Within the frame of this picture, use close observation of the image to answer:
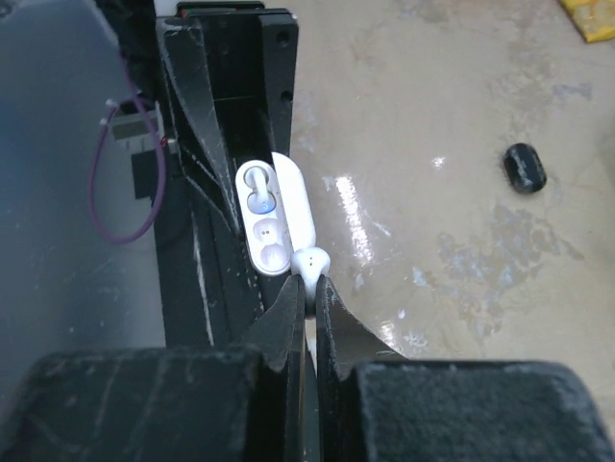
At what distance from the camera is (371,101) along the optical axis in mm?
517

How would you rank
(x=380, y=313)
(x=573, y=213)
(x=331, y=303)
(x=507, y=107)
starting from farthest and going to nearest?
1. (x=507, y=107)
2. (x=573, y=213)
3. (x=380, y=313)
4. (x=331, y=303)

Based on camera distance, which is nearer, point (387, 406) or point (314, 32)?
point (387, 406)

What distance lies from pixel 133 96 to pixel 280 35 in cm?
39.2

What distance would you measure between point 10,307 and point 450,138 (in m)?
0.57

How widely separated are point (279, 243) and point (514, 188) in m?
0.38

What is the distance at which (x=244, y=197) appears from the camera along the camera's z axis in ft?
0.69

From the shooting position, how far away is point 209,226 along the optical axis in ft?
1.49

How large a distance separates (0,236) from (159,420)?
0.56 metres

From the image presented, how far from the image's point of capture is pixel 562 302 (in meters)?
0.42

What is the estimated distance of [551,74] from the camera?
1.739 feet

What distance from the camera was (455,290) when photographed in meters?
0.43

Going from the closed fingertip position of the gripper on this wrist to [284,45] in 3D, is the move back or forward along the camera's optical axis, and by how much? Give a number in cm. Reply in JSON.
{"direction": "forward", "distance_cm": 6.2}

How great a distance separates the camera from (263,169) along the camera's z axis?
21.7 centimetres

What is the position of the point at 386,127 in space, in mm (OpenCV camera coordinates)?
(95, -145, 502)

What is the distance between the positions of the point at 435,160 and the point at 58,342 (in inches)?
19.36

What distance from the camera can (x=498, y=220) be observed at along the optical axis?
1.499ft

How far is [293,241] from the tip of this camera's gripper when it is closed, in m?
0.05

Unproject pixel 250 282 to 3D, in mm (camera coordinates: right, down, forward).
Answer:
(-74, 52, 431)

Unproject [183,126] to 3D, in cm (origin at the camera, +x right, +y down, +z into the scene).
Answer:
(-8.2, -6.8, 23.2)

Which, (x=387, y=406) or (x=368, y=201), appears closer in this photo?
(x=387, y=406)

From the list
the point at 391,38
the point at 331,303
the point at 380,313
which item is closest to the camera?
the point at 331,303

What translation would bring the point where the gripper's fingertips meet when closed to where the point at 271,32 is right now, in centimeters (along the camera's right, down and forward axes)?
(-2.2, -12.9, 5.5)

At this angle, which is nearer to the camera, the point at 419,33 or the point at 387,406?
the point at 387,406

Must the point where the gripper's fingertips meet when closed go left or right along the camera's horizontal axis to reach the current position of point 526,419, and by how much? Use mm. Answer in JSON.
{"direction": "right", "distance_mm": 18}

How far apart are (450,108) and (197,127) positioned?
409 mm

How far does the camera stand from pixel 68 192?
469 millimetres
